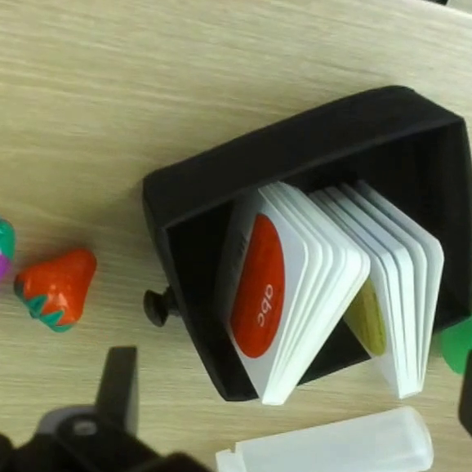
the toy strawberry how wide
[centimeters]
approximately 4.2 centimeters
